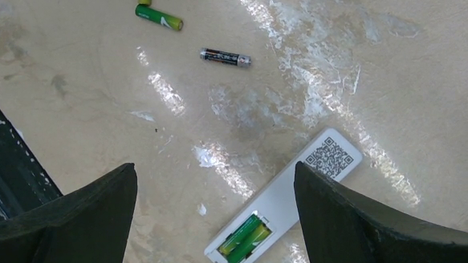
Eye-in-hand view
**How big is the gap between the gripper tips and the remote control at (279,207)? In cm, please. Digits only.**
12.0

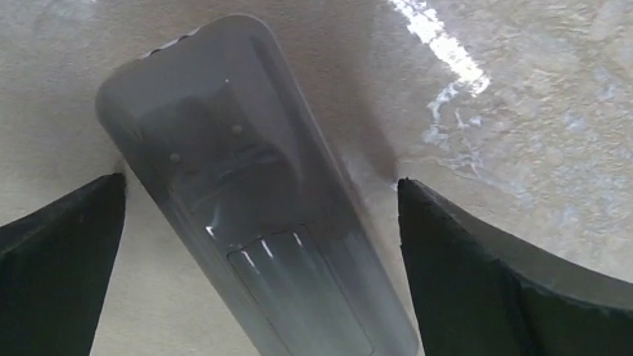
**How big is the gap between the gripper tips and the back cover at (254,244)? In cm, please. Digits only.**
2.0

